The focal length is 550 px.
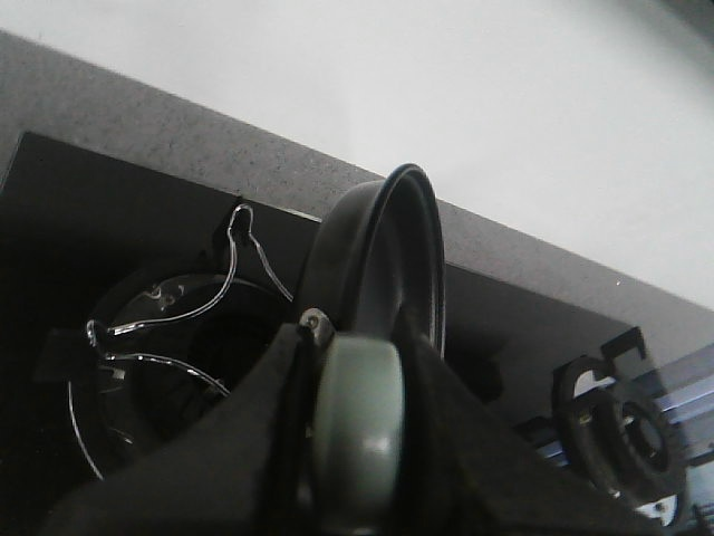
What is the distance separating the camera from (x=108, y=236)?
0.366 meters

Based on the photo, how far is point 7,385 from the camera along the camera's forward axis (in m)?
0.281

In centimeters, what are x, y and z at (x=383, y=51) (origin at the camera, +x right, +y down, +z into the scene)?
(2.2, -16.5, 47.4)

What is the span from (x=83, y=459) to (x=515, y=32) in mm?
446

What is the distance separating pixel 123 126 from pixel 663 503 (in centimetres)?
58.2

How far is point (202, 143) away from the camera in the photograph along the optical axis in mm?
471

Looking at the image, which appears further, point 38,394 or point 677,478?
point 677,478

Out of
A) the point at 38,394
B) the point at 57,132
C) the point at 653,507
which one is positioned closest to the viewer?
the point at 38,394

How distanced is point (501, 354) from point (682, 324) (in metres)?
0.469

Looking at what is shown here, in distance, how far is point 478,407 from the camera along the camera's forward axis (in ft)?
0.301

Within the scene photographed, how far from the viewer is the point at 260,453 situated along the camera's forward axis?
0.071 metres

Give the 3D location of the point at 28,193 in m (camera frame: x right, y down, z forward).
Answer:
(-0.210, -0.031, 0.351)

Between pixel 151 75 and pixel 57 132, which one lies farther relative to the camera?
pixel 151 75

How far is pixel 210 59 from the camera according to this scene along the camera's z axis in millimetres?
465

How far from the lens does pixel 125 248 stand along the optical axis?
0.367m

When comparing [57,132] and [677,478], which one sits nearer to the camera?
[57,132]

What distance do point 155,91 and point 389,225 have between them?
31.9 cm

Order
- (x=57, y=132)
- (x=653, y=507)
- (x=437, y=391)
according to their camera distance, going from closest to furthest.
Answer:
1. (x=437, y=391)
2. (x=57, y=132)
3. (x=653, y=507)

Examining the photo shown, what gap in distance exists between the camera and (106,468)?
27.4 centimetres

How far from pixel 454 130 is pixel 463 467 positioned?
1.679ft

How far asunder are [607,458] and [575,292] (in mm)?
237

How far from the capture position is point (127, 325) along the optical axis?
315 millimetres

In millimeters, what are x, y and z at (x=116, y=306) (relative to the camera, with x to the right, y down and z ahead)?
(-141, 37, 321)
